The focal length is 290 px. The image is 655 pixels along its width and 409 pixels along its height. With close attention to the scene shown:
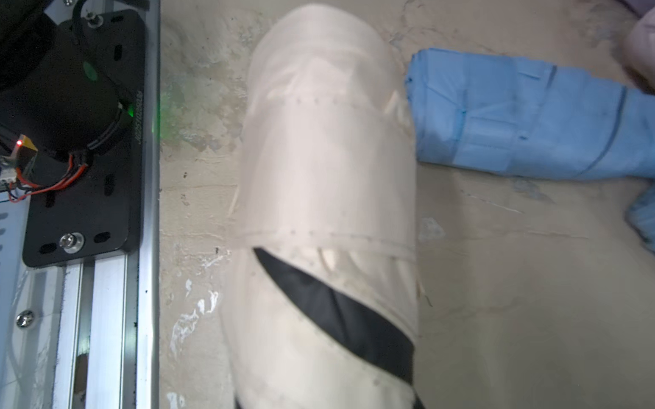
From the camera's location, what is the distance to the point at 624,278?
16.3 cm

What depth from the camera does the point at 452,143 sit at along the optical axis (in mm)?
163

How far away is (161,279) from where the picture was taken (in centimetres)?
18.7

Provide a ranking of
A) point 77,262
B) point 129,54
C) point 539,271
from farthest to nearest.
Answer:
point 129,54 > point 77,262 > point 539,271

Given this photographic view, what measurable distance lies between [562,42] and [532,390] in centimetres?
23.6

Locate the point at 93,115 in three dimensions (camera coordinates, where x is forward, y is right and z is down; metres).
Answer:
(0.197, -0.155, -0.055)

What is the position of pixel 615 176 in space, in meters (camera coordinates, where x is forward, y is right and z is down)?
(0.164, 0.170, -0.015)

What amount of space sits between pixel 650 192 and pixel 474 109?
123 millimetres

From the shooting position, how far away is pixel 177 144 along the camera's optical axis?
0.22 m

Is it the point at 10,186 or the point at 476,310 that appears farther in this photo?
the point at 10,186

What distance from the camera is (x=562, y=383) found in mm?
149

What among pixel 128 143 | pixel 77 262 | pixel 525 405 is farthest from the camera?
pixel 128 143

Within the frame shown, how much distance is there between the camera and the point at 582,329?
0.513ft

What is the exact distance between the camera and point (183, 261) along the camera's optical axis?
0.19 metres

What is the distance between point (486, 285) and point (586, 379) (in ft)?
0.22

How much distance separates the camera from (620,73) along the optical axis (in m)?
0.21

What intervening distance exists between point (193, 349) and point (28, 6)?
18.7 cm

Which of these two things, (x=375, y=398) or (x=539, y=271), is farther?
(x=539, y=271)

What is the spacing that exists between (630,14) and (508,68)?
0.16 meters

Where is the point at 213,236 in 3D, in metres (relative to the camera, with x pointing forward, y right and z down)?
(0.193, -0.076, 0.020)

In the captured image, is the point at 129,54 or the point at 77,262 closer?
the point at 77,262

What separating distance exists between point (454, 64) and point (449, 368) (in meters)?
0.17

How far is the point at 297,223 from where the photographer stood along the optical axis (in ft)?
0.21
